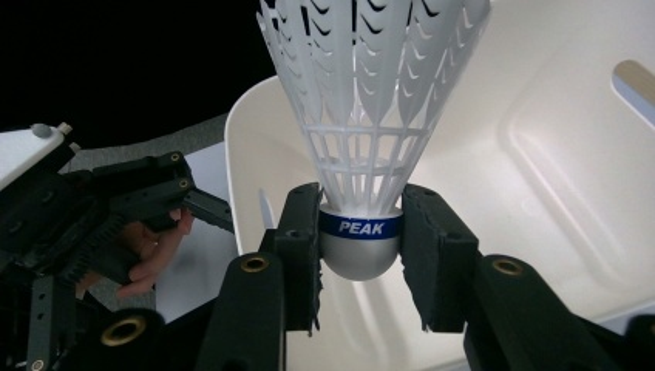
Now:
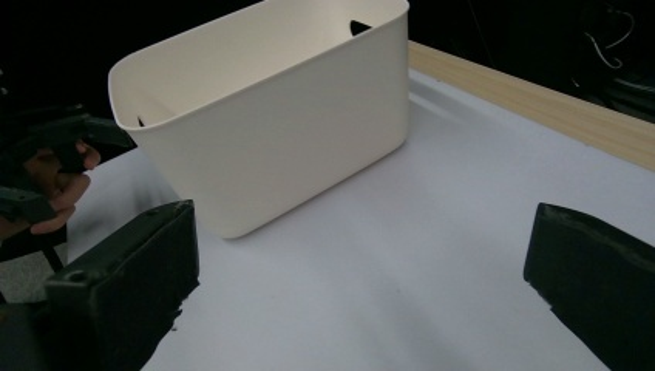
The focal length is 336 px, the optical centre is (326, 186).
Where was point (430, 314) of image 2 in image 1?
out of view
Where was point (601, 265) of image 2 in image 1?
on the gripper
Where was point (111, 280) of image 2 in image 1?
on the gripper
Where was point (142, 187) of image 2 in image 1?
hidden
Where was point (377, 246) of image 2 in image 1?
out of view
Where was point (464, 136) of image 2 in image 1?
out of view
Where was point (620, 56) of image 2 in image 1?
out of view
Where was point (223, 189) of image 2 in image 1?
out of view
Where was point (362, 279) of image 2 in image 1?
out of view
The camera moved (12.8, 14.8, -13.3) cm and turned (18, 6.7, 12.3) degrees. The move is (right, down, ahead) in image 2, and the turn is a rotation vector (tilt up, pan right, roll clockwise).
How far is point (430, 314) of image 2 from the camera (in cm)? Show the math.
Same point in image 1: out of view, so can't triangulate
Estimated depth ≈ 24.3 cm
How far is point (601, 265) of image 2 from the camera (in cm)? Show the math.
Same point in image 1: it moves with the camera, so can't triangulate
Estimated depth ≈ 6.5 cm
